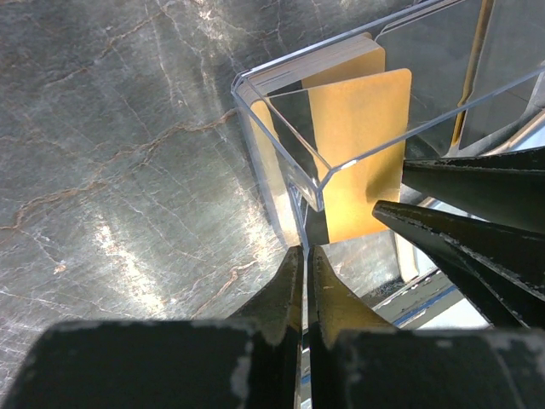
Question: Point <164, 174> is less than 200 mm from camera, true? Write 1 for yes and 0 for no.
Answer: 1

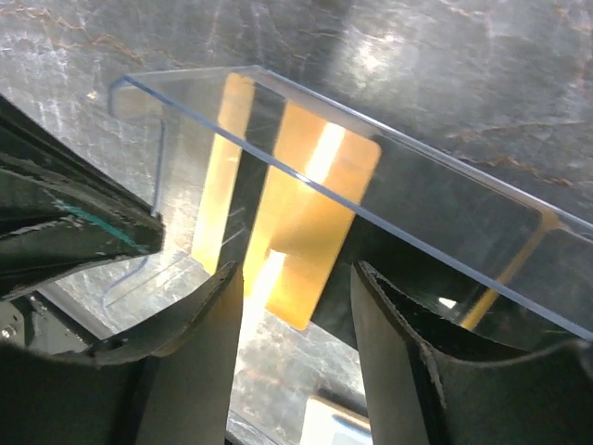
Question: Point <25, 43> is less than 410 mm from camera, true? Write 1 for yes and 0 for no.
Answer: 1

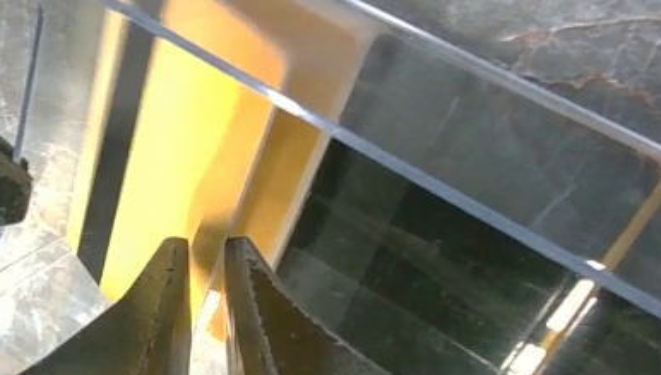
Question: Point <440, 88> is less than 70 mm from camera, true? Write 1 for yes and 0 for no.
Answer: 0

